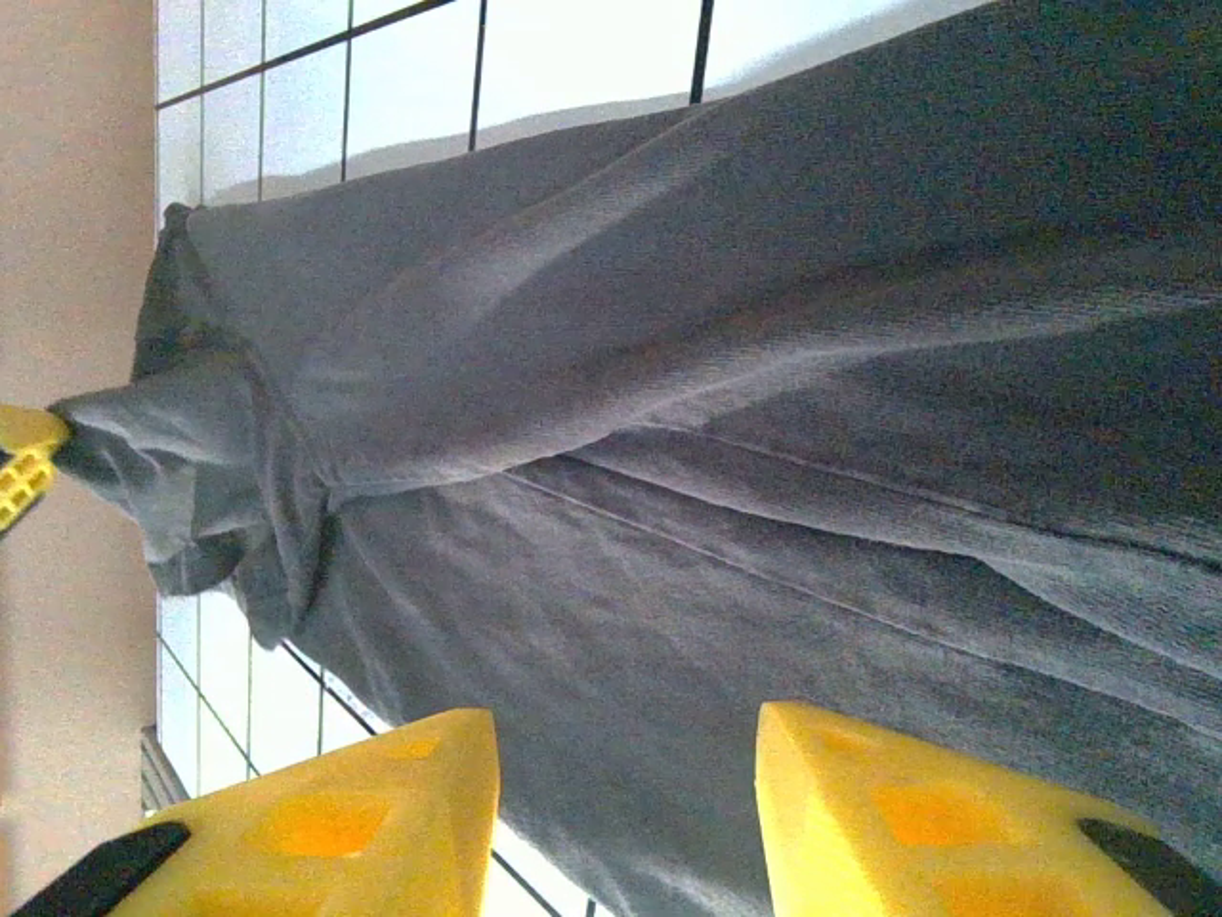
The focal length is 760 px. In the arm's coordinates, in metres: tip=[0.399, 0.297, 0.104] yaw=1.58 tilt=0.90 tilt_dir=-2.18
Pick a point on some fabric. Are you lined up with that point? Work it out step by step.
Fabric: pixel (764, 383)
Where the gripper would land if it went straight down: (931, 631)
Gap right in the image ≈ -0.038 m
Gap up in the image ≈ 0.054 m
Image right, in the arm's axes = (cos(yaw), sin(yaw)) = (cos(1.58), sin(1.58)) = (-0.009, 1.000)
Image up, in the arm's axes = (-sin(yaw), cos(yaw)) = (-1.000, -0.009)
Move = gap right × image right + gap up × image up = -0.038 × (-0.009, 1.000) + 0.054 × (-1.000, -0.009) = (-0.054, -0.038) m
Goal = tip + move = (0.399, 0.297) + (-0.054, -0.038) = (0.345, 0.259) m
Length of the move = √((-0.054)² + (-0.038)²) = 0.066 m
Lined up (within 0.02 m)? 0.066 ≥ 0.02, so no
